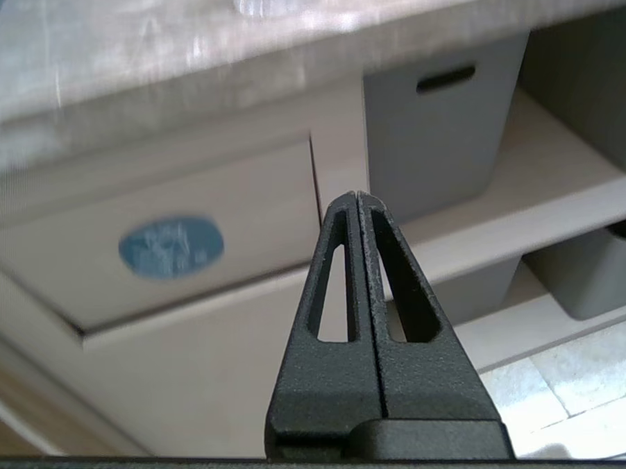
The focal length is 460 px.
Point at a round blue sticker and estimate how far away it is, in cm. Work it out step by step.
Position in the image: (173, 248)
Edge pixels: (124, 260), (221, 236)
Size in the image = sqrt((221 - 124)^2 + (260 - 236)^2) = 100 px
Physical size ≈ 9.9 cm
Depth = focal length * physical size / size in the image = 460 * 9.9 / 100 = 45.5 cm
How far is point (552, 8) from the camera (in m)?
0.350
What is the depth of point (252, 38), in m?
0.308
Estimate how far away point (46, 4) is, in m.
0.415
